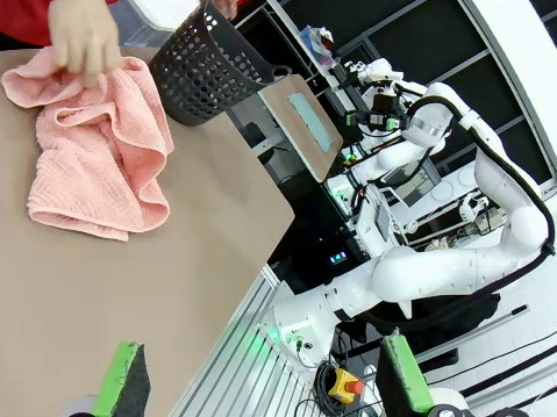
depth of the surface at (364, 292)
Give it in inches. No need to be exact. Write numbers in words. Thirty-nine inches
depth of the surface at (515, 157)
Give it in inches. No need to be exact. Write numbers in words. One hundred seventy-seven inches
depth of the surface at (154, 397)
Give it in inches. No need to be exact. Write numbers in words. Nineteen inches
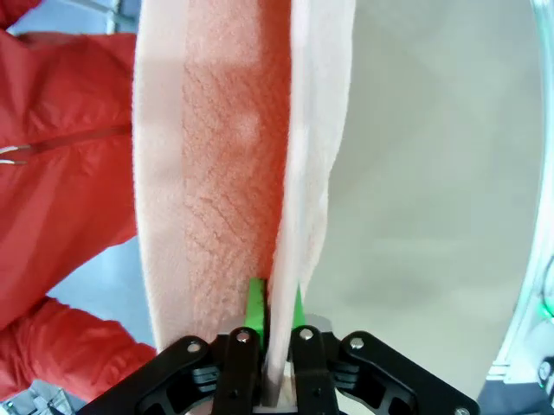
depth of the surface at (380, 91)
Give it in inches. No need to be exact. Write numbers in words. Sixteen inches
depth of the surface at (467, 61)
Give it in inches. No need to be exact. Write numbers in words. Fourteen inches
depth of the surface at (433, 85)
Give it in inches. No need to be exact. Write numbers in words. Fifteen inches
